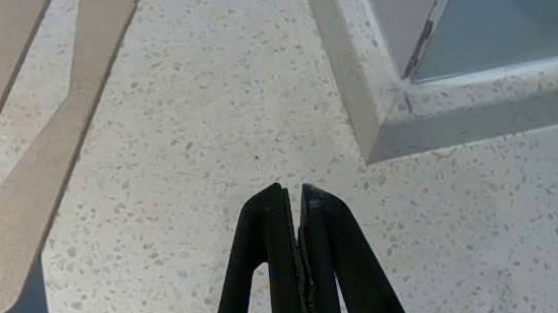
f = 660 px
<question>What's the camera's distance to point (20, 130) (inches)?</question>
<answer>around 13 in</answer>
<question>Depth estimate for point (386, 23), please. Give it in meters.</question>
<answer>around 0.29 m</answer>
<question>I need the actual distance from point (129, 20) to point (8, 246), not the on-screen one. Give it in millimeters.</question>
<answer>around 136 mm</answer>
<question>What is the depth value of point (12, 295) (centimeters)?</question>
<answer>around 28 cm</answer>
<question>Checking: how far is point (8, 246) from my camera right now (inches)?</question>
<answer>around 12 in</answer>
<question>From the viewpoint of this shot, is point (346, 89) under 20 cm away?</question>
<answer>no</answer>
